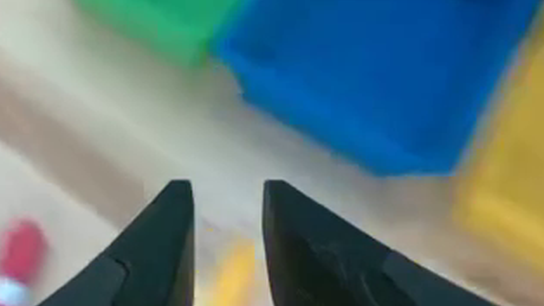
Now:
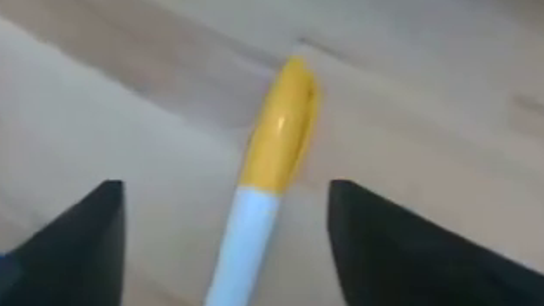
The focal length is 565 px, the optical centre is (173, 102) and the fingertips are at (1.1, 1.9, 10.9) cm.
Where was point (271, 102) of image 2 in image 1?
[230, 265]
